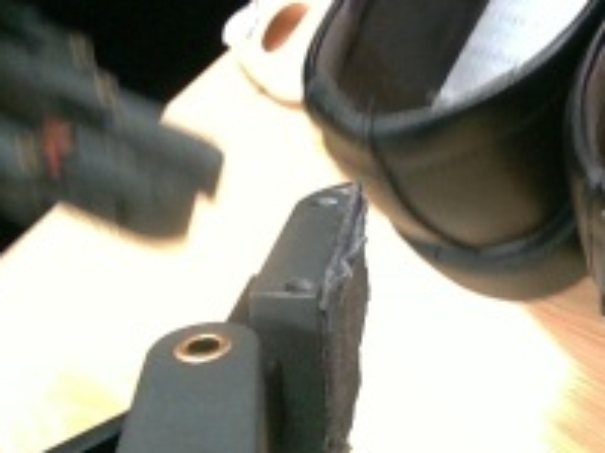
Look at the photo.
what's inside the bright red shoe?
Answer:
the shoe is black, not red; there's a whitish insole in it
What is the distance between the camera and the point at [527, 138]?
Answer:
Approximately 15.0 centimetres
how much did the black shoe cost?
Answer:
can't tell that from the photo
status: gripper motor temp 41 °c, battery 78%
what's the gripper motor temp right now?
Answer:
41 °c
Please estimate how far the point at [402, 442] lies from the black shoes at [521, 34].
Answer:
Approximately 19.3 centimetres
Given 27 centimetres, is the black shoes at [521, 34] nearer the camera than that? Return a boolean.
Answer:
True
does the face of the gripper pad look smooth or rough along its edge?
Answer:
rough and ragged
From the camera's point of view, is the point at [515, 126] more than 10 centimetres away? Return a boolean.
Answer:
True
